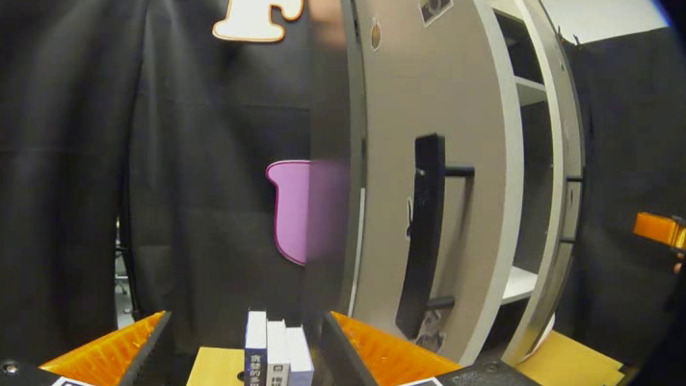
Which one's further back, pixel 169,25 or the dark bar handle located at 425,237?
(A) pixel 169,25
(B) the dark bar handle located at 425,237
A
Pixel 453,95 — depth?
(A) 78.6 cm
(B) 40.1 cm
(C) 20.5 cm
C
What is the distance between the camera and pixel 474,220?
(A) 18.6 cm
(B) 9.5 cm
A
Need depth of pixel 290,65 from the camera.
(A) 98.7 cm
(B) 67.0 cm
B
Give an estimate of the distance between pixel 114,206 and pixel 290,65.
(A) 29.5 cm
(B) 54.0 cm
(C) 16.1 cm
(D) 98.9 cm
B
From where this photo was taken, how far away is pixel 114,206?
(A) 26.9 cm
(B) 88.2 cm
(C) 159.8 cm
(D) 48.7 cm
D
